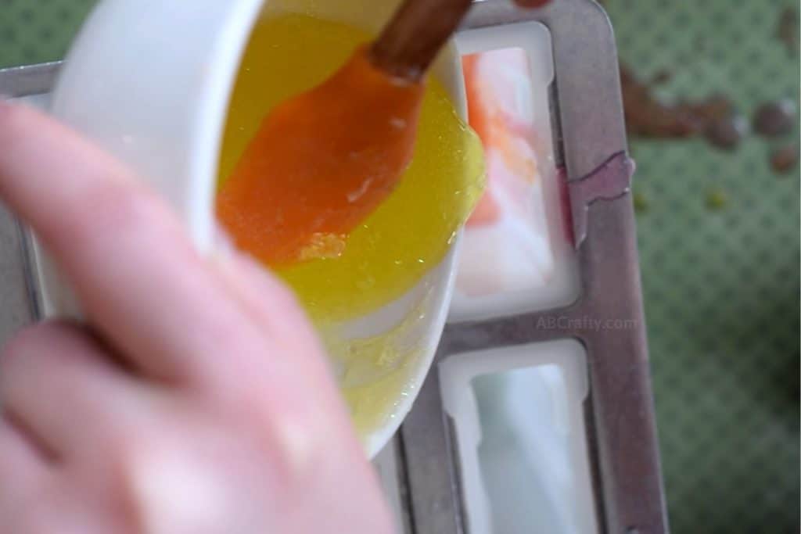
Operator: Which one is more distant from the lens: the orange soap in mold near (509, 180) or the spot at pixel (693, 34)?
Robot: the spot at pixel (693, 34)
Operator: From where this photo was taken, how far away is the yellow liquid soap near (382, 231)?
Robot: 32.0 cm
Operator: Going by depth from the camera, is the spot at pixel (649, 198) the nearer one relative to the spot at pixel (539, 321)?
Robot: no
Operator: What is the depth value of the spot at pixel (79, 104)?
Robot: 25.1 cm
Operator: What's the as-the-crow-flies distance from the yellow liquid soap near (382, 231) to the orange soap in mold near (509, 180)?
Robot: 5.7 cm
